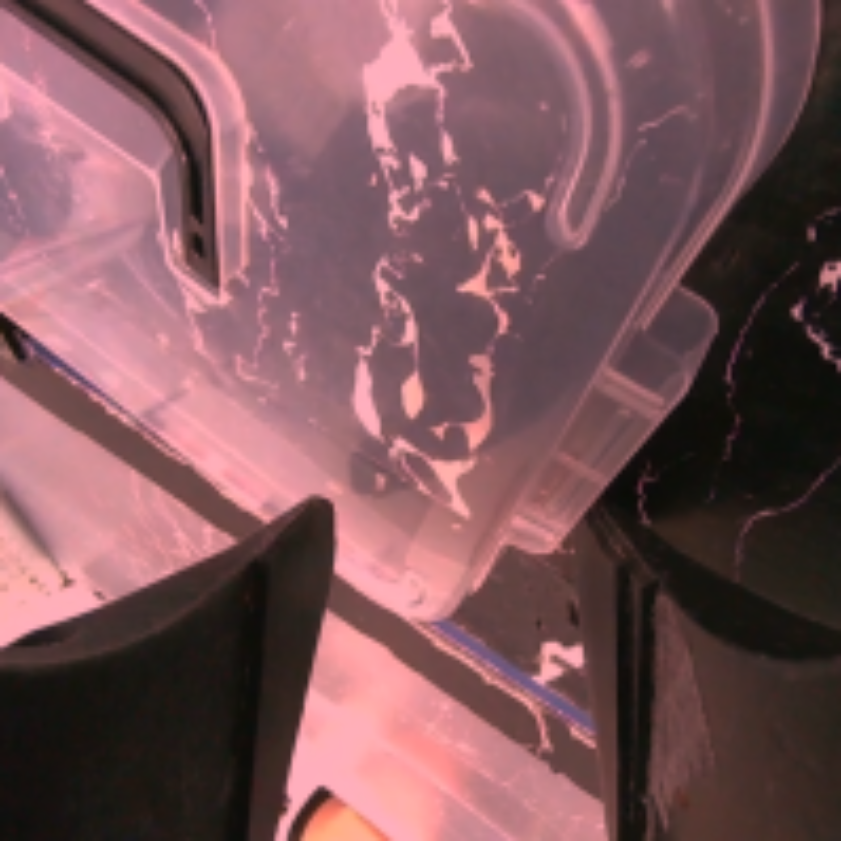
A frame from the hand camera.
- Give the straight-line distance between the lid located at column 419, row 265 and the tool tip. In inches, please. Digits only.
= 2.0
